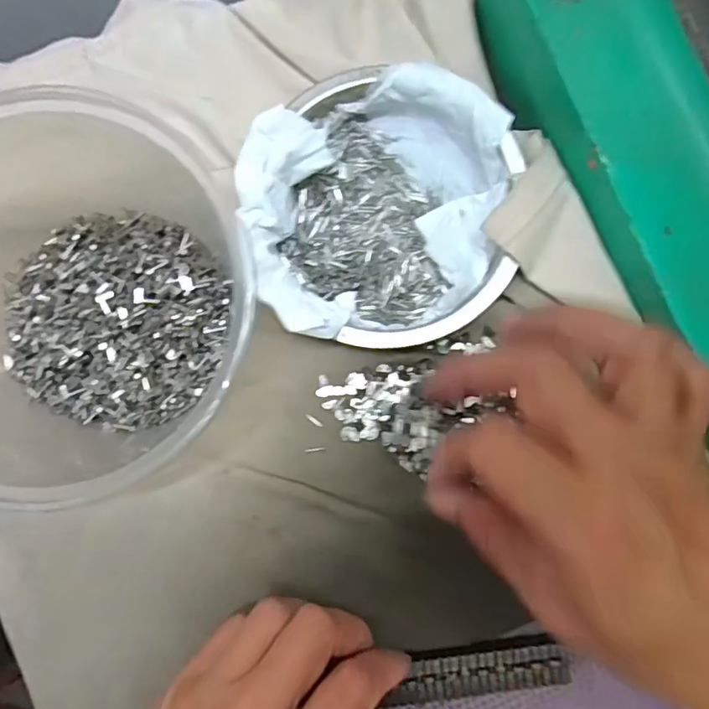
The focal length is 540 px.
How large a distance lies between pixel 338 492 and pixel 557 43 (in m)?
0.21

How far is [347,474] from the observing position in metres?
0.25

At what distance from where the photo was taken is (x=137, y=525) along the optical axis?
23.9 centimetres

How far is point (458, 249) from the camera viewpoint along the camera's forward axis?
251 mm

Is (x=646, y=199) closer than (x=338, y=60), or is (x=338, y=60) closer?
(x=646, y=199)

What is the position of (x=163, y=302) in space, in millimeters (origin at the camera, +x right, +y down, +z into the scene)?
(-86, -24, 242)

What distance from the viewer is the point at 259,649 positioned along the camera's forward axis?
0.20 m

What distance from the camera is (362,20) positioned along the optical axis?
0.26 m

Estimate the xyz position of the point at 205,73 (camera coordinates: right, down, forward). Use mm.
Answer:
(-74, -139, 266)

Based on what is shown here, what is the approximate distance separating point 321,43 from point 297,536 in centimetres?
23.7

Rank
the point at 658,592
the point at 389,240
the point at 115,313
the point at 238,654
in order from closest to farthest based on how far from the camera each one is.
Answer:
the point at 658,592 < the point at 238,654 < the point at 115,313 < the point at 389,240

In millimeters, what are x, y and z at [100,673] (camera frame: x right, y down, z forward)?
(-115, 144, 242)

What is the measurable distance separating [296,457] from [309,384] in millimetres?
34

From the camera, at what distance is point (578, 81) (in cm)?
21.6

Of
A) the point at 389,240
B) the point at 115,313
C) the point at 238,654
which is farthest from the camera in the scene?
the point at 389,240

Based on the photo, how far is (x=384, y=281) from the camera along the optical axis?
0.26m

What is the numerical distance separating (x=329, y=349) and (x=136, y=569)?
13.1 cm

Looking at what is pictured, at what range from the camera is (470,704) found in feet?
0.80

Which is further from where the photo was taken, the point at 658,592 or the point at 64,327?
the point at 64,327

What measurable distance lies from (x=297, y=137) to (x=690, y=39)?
158 millimetres

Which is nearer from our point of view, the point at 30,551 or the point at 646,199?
the point at 646,199

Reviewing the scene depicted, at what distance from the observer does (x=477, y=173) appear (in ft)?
0.83

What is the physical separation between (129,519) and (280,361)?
0.10 m
